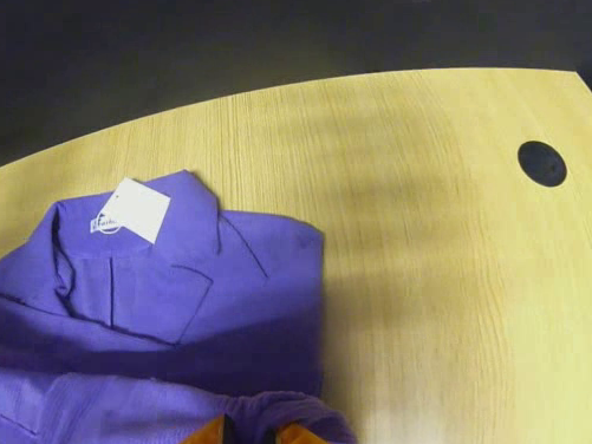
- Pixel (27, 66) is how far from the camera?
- about 23.0 cm
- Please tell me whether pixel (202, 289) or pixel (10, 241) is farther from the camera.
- pixel (10, 241)
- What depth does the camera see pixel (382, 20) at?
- about 27.4 cm
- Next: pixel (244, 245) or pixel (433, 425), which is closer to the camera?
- pixel (433, 425)
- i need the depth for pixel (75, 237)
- about 34.1 cm
